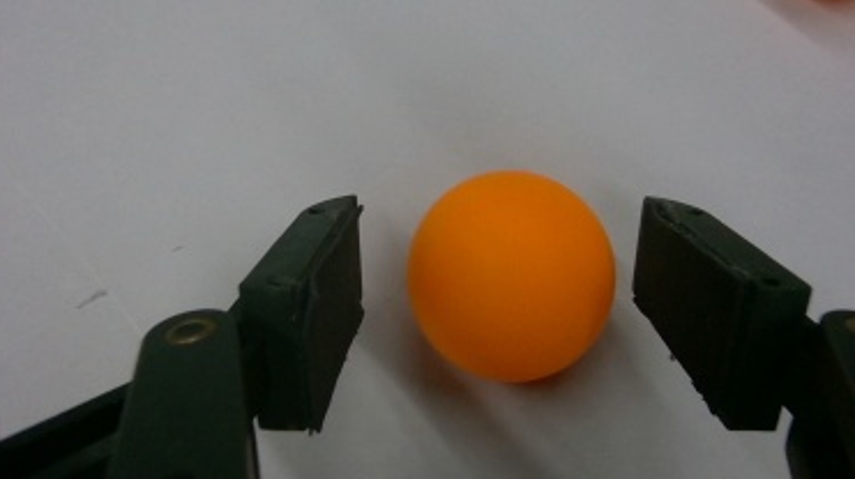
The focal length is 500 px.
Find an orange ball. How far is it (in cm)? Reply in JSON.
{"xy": [510, 263], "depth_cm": 8.3}
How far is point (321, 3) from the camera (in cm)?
14.3
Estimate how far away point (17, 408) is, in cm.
10.0
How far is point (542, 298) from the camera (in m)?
0.082
